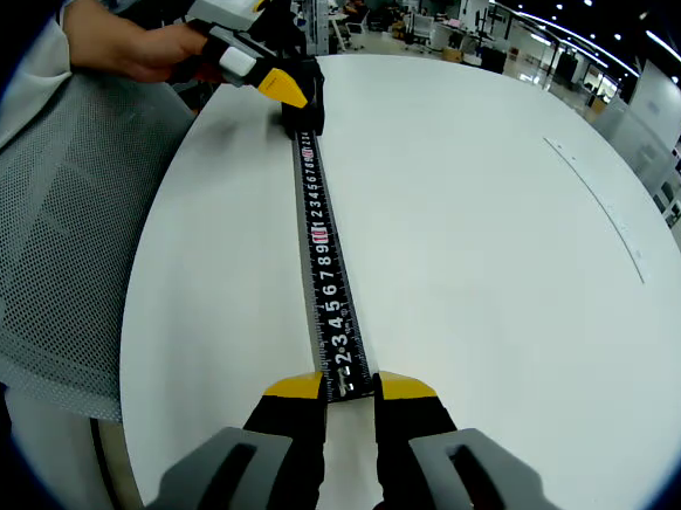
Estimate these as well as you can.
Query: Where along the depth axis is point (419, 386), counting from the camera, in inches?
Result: 3.4 in
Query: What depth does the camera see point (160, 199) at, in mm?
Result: 210 mm
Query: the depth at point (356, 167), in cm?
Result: 21.9 cm
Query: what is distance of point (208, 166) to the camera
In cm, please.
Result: 23.2 cm
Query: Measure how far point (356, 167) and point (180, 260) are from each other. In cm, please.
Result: 17.2 cm
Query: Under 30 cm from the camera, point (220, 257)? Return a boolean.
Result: true
